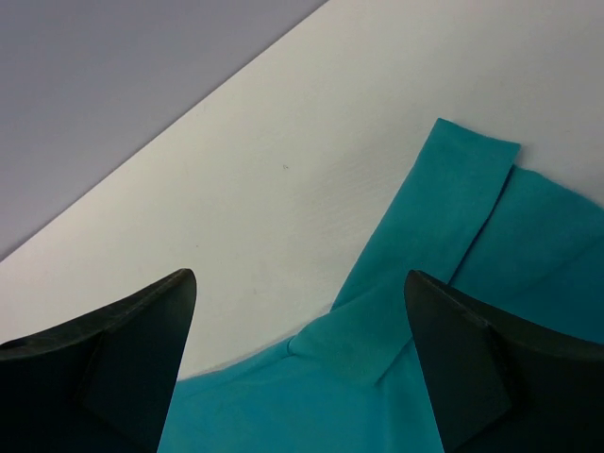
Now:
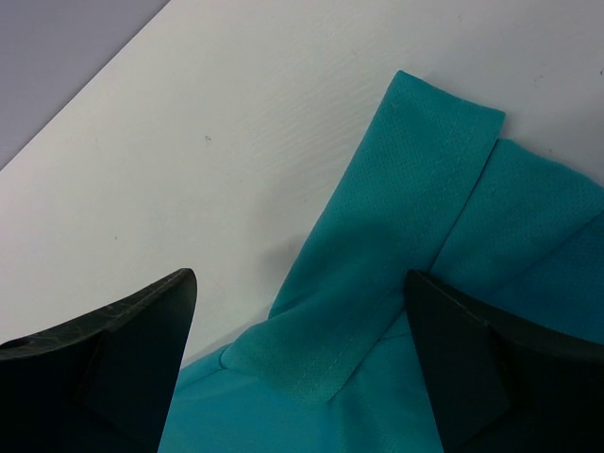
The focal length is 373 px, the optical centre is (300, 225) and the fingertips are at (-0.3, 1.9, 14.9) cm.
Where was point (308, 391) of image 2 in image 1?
[359, 373]
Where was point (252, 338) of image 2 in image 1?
[315, 327]
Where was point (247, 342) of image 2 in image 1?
[311, 331]
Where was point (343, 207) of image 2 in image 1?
[393, 222]
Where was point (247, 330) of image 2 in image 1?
[312, 322]
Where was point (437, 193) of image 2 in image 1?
[464, 211]
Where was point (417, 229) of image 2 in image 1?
[446, 242]
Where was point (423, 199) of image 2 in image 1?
[453, 216]
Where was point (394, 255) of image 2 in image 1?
[428, 262]
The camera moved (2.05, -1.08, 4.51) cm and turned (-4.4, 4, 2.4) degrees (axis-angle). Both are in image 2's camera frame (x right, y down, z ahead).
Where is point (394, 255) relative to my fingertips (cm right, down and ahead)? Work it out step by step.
Match in image 1: (428, 262)
Lens distortion: small
Corrected for the turn = (428, 262) rotated by (4.4, -4, -2.4) degrees = (400, 228)
Parallax in y = 228 - 255 = -27 px
Pixels from centre = 228 - 225 = 3 px
Depth = (focal length * move down - pixels from centre * move ahead) / parallax = (373 * (-1.08) - 3 * 4.51) / (-27) = (-402.84 - 13.53) / (-27) = -416.37 / (-27) = 15.4 cm
Right of the camera = (x - centre x) * depth / focal length = (394 - 300) * 15.4 / 373 = 3.9 cm
Down from the camera = (y - centre y) * depth / focal length = (255 - 225) * 15.4 / 373 = 1.2 cm
From the fingertips = (right, down, depth) - fingertips = (3.9, 1.2, 15.4) - (-0.3, 1.9, 14.9) = (4.2, -0.7, 0.5) cm
Between the fingers? maybe
